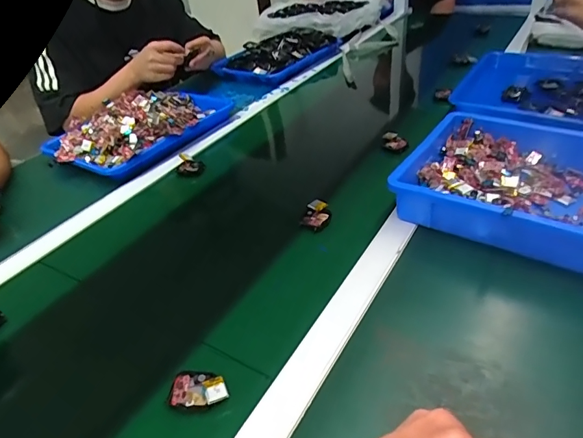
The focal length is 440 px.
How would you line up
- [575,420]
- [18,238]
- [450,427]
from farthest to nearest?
[18,238] → [575,420] → [450,427]

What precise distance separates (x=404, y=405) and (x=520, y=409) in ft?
0.316

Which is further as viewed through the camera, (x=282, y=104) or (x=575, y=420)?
(x=282, y=104)

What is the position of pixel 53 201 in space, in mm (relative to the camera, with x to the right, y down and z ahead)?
(-404, -30, 740)

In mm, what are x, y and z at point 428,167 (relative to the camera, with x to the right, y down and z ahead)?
(192, -72, 611)

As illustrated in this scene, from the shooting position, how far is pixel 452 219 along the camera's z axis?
1.731ft

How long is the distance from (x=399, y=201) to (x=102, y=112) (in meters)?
0.625

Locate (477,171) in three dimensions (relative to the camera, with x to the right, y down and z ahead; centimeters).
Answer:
(26.3, -6.7, 61.5)

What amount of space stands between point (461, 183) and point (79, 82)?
0.900 m

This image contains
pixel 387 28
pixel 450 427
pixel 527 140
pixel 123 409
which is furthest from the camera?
pixel 387 28

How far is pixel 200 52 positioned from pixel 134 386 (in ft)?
2.453

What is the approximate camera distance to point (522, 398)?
0.377 meters

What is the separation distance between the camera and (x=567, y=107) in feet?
2.508

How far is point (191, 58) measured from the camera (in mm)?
1016

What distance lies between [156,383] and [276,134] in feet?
6.030

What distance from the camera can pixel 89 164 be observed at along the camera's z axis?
76.8 centimetres

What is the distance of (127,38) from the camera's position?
1164 millimetres

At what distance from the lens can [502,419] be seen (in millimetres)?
362

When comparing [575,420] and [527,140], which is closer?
[575,420]

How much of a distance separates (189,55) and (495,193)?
0.758 m

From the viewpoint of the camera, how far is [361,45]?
1.256 meters

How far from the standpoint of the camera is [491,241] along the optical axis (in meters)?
0.517

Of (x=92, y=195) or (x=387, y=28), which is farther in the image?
(x=387, y=28)
